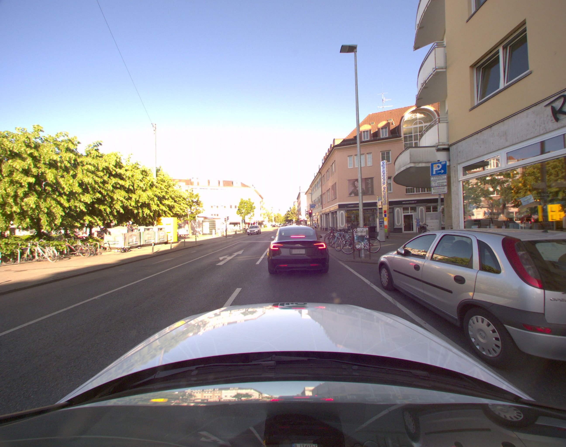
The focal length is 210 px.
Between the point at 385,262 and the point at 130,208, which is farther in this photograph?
the point at 130,208

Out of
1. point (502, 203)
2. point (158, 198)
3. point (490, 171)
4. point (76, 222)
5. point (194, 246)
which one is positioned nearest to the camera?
point (490, 171)

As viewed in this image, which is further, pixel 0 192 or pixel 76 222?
pixel 76 222

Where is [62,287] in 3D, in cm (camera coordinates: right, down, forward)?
(-645, 184, 607)

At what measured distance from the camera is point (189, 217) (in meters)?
34.3

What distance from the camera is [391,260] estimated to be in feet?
14.5

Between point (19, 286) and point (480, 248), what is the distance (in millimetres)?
10907

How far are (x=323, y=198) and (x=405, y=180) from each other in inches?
1070

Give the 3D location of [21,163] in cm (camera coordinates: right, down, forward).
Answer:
(-1197, -261, 956)

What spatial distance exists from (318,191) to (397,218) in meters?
20.9

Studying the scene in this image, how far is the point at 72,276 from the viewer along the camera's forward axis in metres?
7.59

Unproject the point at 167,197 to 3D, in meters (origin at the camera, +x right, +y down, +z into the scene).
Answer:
(-11.50, -2.36, 20.43)

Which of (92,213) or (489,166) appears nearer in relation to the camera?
(489,166)

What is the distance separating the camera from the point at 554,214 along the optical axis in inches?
211

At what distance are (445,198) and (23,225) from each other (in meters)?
20.5

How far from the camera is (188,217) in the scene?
112 feet

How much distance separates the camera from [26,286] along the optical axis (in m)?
6.29

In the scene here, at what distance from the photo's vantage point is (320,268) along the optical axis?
615 cm

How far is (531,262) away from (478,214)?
7.29 m

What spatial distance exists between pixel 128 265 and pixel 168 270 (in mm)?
3422

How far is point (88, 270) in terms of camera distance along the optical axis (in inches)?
331

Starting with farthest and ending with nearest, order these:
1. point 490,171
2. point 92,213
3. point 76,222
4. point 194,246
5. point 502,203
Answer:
point 194,246 > point 92,213 > point 76,222 > point 502,203 > point 490,171

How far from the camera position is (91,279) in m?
6.77
